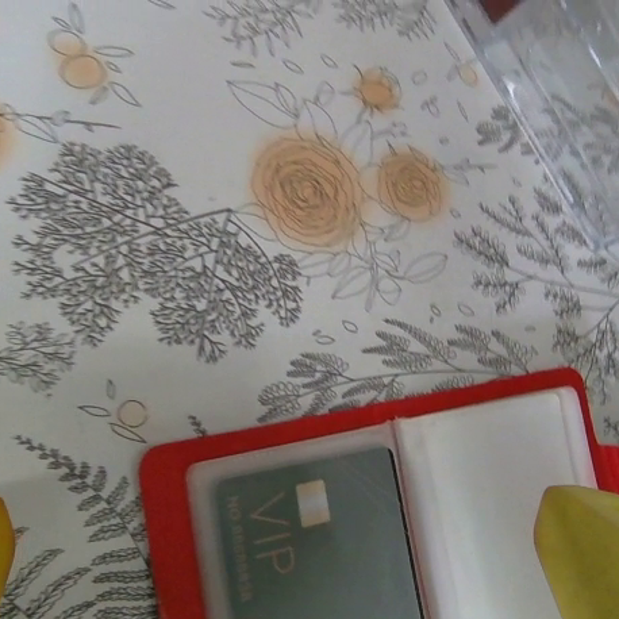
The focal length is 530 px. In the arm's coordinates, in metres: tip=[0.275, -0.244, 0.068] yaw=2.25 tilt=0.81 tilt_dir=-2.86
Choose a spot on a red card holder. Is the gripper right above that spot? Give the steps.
Red card holder: pixel (172, 543)
Where the gripper would land: (209, 507)
Error right in the picture: about -0.008 m
Error up in the picture: about -0.009 m
Picture right, in the arm's axes = (cos(yaw), sin(yaw)) = (cos(2.25), sin(2.25)) = (-0.628, 0.778)
Picture up, in the arm's axes = (-sin(yaw), cos(yaw)) = (-0.778, -0.628)
Move = error right * picture right + error up * picture up = -0.008 * (-0.628, 0.778) + (-0.009) * (-0.778, -0.628) = (0.012, -0.001) m
New position = tip + move = (0.275, -0.244) + (0.012, -0.001) = (0.287, -0.245) m
Length of the move = sqrt(0.012^2 + (-0.001)^2) = 0.012 m
Lined up (within 0.02 m)? 0.012 < 0.02, so yes
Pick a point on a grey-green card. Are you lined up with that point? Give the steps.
Grey-green card: pixel (319, 577)
Where the gripper would land: (209, 507)
Error right in the picture: about 0.030 m
Error up in the picture: about -0.019 m
Picture right, in the arm's axes = (cos(yaw), sin(yaw)) = (cos(2.25), sin(2.25)) = (-0.628, 0.778)
Picture up, in the arm's axes = (-sin(yaw), cos(yaw)) = (-0.778, -0.628)
Move = error right * picture right + error up * picture up = 0.030 * (-0.628, 0.778) + (-0.019) * (-0.778, -0.628) = (-0.004, 0.035) m
New position = tip + move = (0.275, -0.244) + (-0.004, 0.035) = (0.271, -0.209) m
Length of the move = sqrt((-0.004)^2 + 0.035^2) = 0.035 m
Lined up (within 0.02 m)? 0.035 >= 0.02, so no
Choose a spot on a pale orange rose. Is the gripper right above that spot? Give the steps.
Pale orange rose: pixel (307, 189)
Where the gripper would land: (209, 507)
Error right in the picture: about 0.034 m
Error up in the picture: about 0.097 m
Picture right, in the arm's axes = (cos(yaw), sin(yaw)) = (cos(2.25), sin(2.25)) = (-0.628, 0.778)
Picture up, in the arm's axes = (-sin(yaw), cos(yaw)) = (-0.778, -0.628)
Move = error right * picture right + error up * picture up = 0.034 * (-0.628, 0.778) + 0.097 * (-0.778, -0.628) = (-0.097, -0.034) m
New position = tip + move = (0.275, -0.244) + (-0.097, -0.034) = (0.178, -0.278) m
Length of the move = sqrt((-0.097)^2 + (-0.034)^2) = 0.103 m
Lined up (within 0.02 m)? 0.103 >= 0.02, so no
